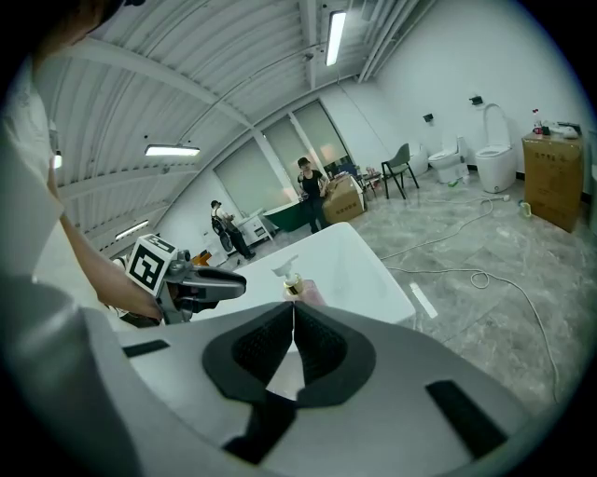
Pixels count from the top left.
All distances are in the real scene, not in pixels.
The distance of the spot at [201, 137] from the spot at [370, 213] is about 3.63 meters.
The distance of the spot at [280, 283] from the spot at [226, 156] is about 3.94 meters.
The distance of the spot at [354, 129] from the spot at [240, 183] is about 3.28 meters.
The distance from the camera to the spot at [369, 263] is 0.47 meters.
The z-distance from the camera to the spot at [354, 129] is 2.76 meters.
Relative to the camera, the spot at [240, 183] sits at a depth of 3.69 meters.
